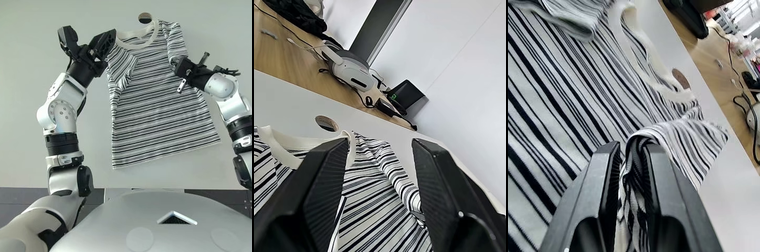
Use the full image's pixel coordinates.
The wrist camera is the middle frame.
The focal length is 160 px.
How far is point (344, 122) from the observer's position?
0.39m

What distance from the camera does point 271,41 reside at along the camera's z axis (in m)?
0.51

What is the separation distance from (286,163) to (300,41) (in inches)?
27.43

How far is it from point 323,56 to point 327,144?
740 mm

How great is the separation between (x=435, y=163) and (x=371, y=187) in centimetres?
20.7

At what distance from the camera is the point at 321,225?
0.06m

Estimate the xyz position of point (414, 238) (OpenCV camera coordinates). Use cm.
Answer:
(4.9, 16.2, 21.9)

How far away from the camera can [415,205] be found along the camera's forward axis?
0.24 m

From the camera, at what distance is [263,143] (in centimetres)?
19.1

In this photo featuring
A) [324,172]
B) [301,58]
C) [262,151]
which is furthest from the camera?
[301,58]

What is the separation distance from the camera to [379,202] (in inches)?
9.29

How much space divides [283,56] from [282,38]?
16.7 cm

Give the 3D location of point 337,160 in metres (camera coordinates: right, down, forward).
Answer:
(-0.022, 0.018, 0.083)

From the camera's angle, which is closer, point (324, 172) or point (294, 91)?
point (324, 172)

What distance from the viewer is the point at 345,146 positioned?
98 mm

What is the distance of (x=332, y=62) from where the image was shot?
0.61 meters

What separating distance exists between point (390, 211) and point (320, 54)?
72.9 centimetres

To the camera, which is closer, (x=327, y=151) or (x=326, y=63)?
(x=327, y=151)

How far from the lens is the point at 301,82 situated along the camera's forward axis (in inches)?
16.86

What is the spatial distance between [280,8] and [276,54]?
663mm

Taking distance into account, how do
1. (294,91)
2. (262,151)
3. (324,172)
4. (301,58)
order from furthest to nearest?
1. (301,58)
2. (294,91)
3. (262,151)
4. (324,172)

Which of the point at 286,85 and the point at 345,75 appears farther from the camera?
the point at 345,75

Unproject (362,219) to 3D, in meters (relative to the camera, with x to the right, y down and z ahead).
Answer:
(-0.022, 0.120, 0.198)
